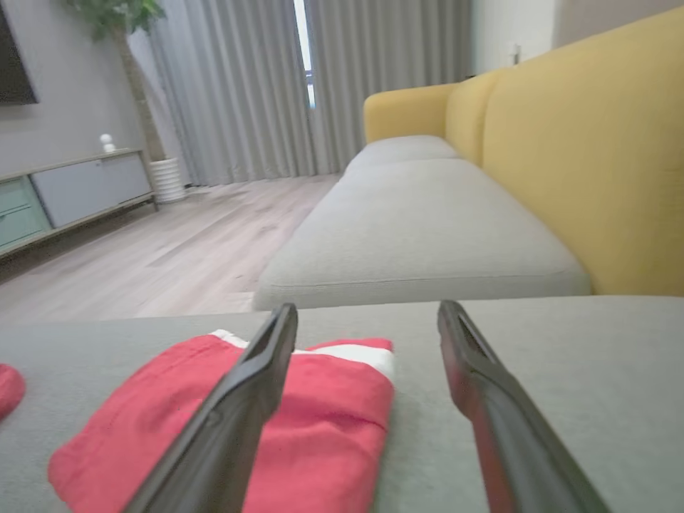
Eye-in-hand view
- Looking at this photo, what's the depth of the spot at (303,121), in m?
- Around 3.54 m.
- Depth check: which is nearer the camera, the spot at (30,226) or the spot at (163,68)?
- The spot at (30,226) is the nearer one.
- Is the separation between the spot at (335,123) and the camera under 6 m? Reply YES or NO.
- YES
- From the camera's point of view, is the spot at (463,45) or the spot at (51,46) farther away?
- The spot at (463,45).
